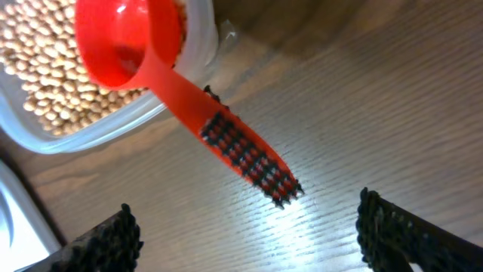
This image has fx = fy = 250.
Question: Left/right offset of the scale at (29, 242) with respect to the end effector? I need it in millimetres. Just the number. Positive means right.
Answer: -230

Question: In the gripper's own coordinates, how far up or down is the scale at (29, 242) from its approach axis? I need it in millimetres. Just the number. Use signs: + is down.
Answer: 146

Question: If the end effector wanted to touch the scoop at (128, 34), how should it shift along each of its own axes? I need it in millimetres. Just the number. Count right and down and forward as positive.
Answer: (-67, -65, 85)

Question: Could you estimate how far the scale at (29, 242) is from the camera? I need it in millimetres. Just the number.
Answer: 265

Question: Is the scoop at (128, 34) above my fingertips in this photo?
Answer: yes

